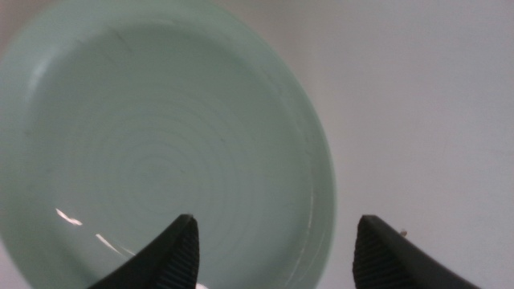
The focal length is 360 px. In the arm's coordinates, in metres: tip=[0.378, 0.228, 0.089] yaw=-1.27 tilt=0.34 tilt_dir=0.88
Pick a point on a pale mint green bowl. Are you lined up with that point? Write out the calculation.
Pale mint green bowl: pixel (161, 128)
Where the gripper would land: (292, 203)
Gap right in the picture ≈ -0.064 m
Gap up in the picture ≈ 0.038 m
Picture right, in the arm's axes = (cos(yaw), sin(yaw)) = (cos(-1.27), sin(-1.27)) = (0.296, -0.955)
Picture up, in the arm's axes = (-sin(yaw), cos(yaw)) = (0.955, 0.296)
Move = gap right · picture right + gap up · picture up = -0.064 · (0.296, -0.955) + 0.038 · (0.955, 0.296) = (0.017, 0.072) m
Goal = tip + move = (0.378, 0.228) + (0.017, 0.072) = (0.395, 0.300) m
Length of the move = √(0.017² + 0.072²) = 0.074 m
Lined up (within 0.02 m)? 0.074 ≥ 0.02, so no
